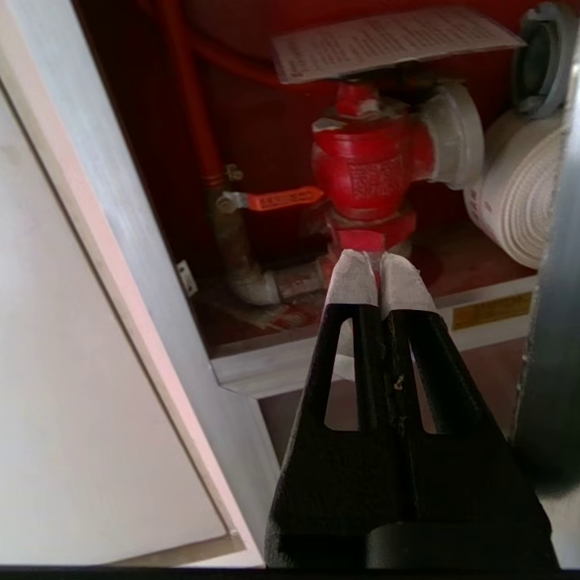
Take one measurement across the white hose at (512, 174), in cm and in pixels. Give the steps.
Physical span ≈ 13.9 cm
Edges: (501, 247), (522, 117)
Apparent span = √((522 − 501)² + (247 − 117)²) = 132 px
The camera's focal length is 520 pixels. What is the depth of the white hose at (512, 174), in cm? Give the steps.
Distance = focal length × physical span ÷ apparent span = 520 × 13.9 ÷ 132 = 54.8 cm
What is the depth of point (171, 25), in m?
0.44
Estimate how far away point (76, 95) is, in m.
0.37
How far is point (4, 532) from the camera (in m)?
1.03
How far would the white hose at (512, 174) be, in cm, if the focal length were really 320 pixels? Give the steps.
Distance = focal length × physical span ÷ apparent span = 320 × 13.9 ÷ 132 = 33.7 cm
